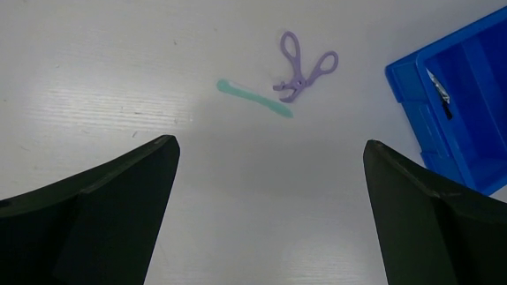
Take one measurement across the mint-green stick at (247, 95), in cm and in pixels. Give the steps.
Actual size ≈ 10.4 cm
Endpoints: (218, 83), (292, 114)
Size in the image = √((292 − 218)² + (114 − 83)²) = 80 px
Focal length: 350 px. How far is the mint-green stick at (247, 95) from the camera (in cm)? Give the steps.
Distance from the camera = focal length × actual size ÷ size in the image = 350 × 10.4 ÷ 80 = 45.5 cm
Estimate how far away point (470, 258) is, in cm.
6.9
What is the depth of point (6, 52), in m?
0.381
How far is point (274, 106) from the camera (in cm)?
45.1
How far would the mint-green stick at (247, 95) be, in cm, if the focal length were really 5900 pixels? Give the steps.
Distance from the camera = focal length × actual size ÷ size in the image = 5900 × 10.4 ÷ 80 = 767.0 cm
